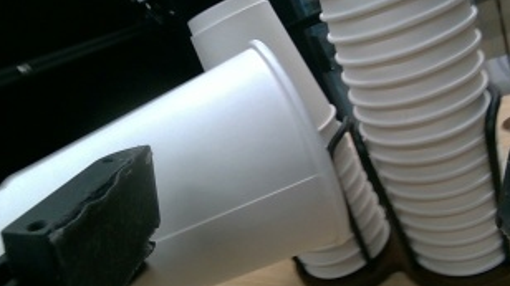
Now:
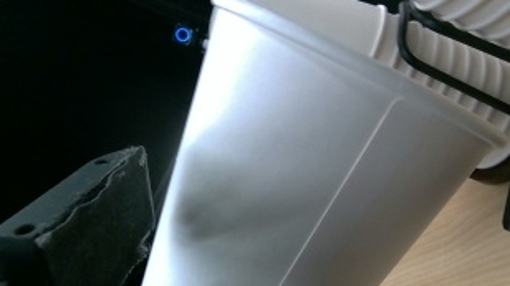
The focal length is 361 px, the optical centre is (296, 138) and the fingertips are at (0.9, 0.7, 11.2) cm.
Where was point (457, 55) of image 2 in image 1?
[357, 181]
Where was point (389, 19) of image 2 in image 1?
[334, 121]
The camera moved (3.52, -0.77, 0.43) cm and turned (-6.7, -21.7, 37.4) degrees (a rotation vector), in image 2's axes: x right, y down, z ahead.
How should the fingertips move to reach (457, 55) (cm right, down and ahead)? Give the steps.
In image 1: (357, 181)
Lens distortion: small
With the camera's turn undone = (357, 181) rotated by (6.7, 21.7, -37.4) degrees = (507, 43)
Shift in x = 507 - 457 = 50 px
Pixels from centre = 507 - 296 = 211 px
Depth = (focal length * move right - pixels from centre * move ahead) / shift = (361 * 3.52 - 211 * 0.43) / 50 = (1270.72 - 90.73) / 50 = 1179.99 / 50 = 23.6 cm
Right of the camera = (x - centre x) * depth / focal length = (457 - 296) * 23.6 / 361 = 10.5 cm
Down from the camera = (y - centre y) * depth / focal length = (55 - 138) * 23.6 / 361 = -5.4 cm
From the fingertips = (right, down, depth) - fingertips = (10.5, -5.4, 23.6) - (0.9, 0.7, 11.2) = (9.6, -6.1, 12.4) cm
Between the fingers? no
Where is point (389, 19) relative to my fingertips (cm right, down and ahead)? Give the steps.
In image 1: (334, 121)
Lens distortion: small
With the camera's turn undone = (334, 121) rotated by (6.7, 21.7, -37.4) degrees = (440, 7)
Shift in x = 440 - 389 = 51 px
Pixels from centre = 440 - 296 = 144 px
Depth = (focal length * move right - pixels from centre * move ahead) / shift = (361 * 3.52 - 144 * 0.43) / 51 = (1270.72 - 61.92) / 51 = 1208.8 / 51 = 23.7 cm
Right of the camera = (x - centre x) * depth / focal length = (389 - 296) * 23.7 / 361 = 6.1 cm
Down from the camera = (y - centre y) * depth / focal length = (19 - 138) * 23.7 / 361 = -7.8 cm
From the fingertips = (right, down, depth) - fingertips = (6.1, -7.8, 23.7) - (0.9, 0.7, 11.2) = (5.2, -8.5, 12.5) cm
Between the fingers? no
